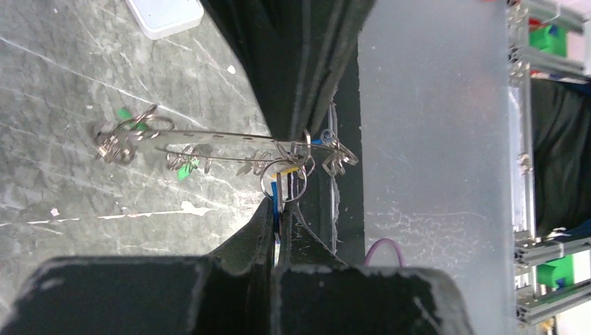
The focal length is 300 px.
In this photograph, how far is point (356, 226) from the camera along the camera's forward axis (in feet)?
1.459

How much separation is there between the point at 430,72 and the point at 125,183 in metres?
0.498

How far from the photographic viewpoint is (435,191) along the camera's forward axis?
51.9cm

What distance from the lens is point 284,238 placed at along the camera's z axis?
9.3 centimetres

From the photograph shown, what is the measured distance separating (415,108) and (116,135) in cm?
43.8

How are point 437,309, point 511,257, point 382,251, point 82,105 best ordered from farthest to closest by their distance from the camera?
point 511,257
point 382,251
point 82,105
point 437,309

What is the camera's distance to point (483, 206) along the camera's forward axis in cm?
57.5

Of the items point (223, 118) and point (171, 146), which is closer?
point (171, 146)

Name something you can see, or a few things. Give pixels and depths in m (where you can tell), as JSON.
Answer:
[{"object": "keys", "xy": [119, 143], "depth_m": 0.320}, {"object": "keyring", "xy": [224, 137]}]

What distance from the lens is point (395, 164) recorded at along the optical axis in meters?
0.481

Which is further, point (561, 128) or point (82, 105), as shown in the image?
point (561, 128)

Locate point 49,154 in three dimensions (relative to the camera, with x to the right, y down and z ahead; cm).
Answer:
(-24.4, -1.5, 29.6)

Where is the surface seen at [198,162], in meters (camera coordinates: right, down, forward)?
(-0.113, -0.008, 0.356)

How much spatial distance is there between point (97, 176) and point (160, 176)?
0.061 m

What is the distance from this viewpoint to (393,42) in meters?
0.485

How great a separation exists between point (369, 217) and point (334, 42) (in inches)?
16.01

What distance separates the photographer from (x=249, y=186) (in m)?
0.382

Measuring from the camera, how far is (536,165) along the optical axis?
821 mm
